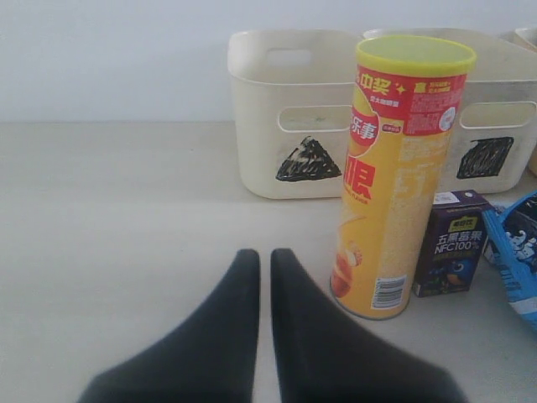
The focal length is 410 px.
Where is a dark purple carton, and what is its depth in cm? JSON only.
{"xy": [456, 235], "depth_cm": 31.9}
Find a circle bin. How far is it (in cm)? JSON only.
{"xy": [291, 75], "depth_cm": 63.9}
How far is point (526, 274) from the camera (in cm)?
29.0
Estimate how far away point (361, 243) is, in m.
0.300
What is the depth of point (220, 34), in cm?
61.4
